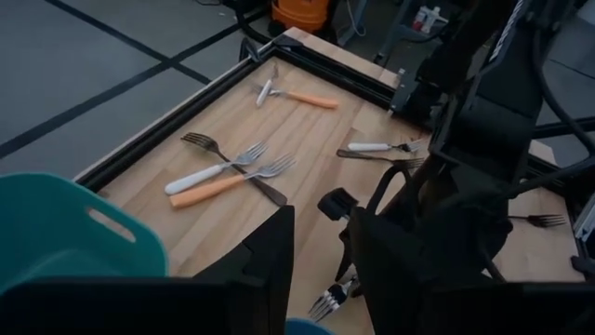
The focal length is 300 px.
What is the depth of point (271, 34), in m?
2.580
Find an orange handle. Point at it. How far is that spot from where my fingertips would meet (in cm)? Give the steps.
Where the fingertips would meet: pixel (327, 223), depth ~ 11.0 cm
Orange handle: pixel (184, 199), depth ~ 41.8 cm
Forward = object depth - fingertip depth = 41.8 - 11.0 = 30.8 cm
Right of the fingertips ~ -17.0 cm
Down from the fingertips ~ 2.2 cm
Straight-line distance = sqrt(forward**2 + right**2 + down**2) = sqrt(30.8**2 + (-17.0)**2 + 2.2**2) = 35.2 cm
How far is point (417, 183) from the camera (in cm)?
29.4
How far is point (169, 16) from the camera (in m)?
2.423
